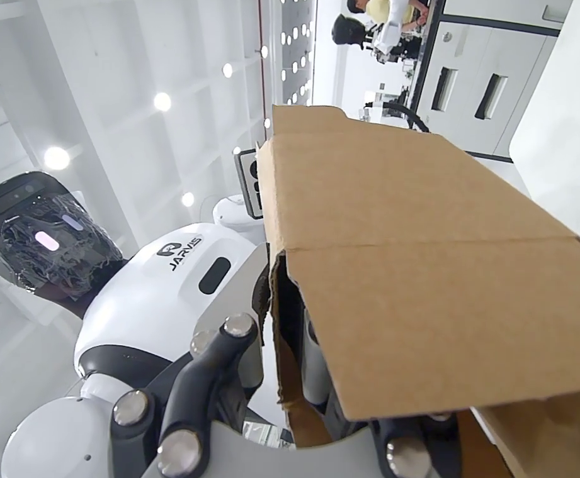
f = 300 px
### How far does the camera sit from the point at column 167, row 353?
352 millimetres

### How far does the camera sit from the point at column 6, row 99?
2807 millimetres

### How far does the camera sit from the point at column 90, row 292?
504 millimetres

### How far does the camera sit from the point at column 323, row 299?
72 millimetres

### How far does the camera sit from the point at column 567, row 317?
66 millimetres

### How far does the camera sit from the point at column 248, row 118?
6117 millimetres

